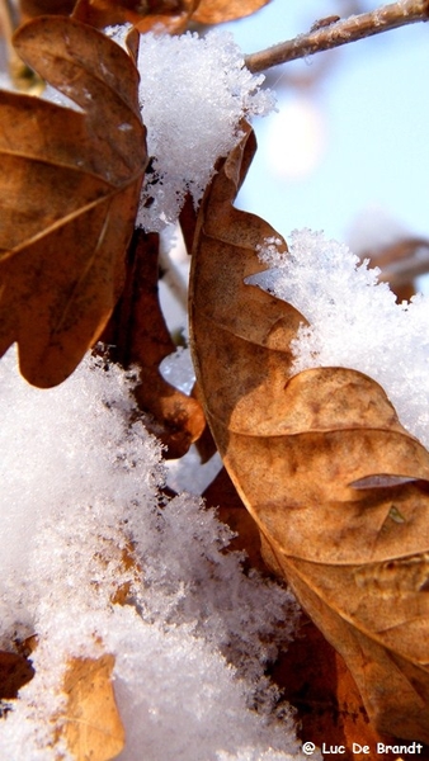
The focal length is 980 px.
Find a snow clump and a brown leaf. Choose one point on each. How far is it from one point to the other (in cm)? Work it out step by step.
Snow clump: pixel (191, 114), depth ~ 16.8 cm
Brown leaf: pixel (151, 349), depth ~ 17.1 cm
Gap across the image ~ 4.1 cm
Depth gap = 17.1 - 16.8 = 0.3 cm
Straight-line distance = sqrt(gap across the image**2 + depth gap**2) = sqrt(4.1**2 + 0.3**2) = 4.1 cm
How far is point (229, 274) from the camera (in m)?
0.154
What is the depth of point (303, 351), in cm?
15.0
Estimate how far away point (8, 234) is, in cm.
13.6
